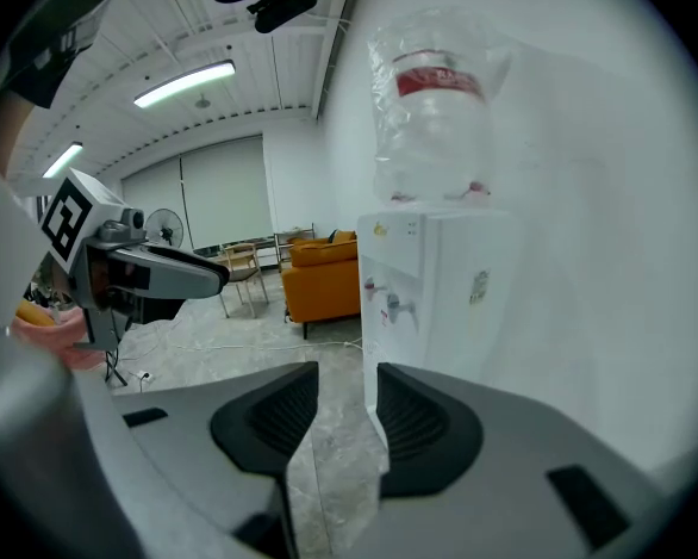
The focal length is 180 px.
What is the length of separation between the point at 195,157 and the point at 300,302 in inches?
150.48

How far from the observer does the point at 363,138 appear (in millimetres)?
1123

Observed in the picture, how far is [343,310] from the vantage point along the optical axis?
4.263 feet

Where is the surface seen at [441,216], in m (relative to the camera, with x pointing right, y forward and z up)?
(0.126, 0.222, 0.086)

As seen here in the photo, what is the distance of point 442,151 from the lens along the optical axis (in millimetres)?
260

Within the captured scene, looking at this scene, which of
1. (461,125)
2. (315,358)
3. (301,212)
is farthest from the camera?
(301,212)

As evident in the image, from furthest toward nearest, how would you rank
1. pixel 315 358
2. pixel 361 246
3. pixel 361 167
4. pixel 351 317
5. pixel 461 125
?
1. pixel 351 317
2. pixel 361 167
3. pixel 315 358
4. pixel 361 246
5. pixel 461 125

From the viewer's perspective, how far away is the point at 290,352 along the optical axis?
1166 millimetres

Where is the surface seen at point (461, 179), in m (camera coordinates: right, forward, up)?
(0.208, 0.273, 0.184)

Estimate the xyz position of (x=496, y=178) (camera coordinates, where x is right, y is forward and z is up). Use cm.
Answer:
(29.4, 26.8, 20.0)

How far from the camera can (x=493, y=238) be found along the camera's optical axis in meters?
0.26

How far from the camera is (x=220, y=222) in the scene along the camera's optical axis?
292.0 cm

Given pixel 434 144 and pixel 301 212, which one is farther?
pixel 301 212

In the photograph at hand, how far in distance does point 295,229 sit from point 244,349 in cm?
235.6

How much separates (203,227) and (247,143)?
181.2 cm

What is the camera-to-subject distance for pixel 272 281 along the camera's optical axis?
2.65m

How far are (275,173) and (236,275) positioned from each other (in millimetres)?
2180

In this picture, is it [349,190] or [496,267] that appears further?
[349,190]

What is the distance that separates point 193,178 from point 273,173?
5.567 feet

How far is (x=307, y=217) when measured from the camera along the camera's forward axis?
3069 mm

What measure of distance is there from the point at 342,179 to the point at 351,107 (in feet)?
2.55

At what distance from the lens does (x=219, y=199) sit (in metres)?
2.78

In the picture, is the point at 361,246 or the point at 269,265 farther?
the point at 269,265
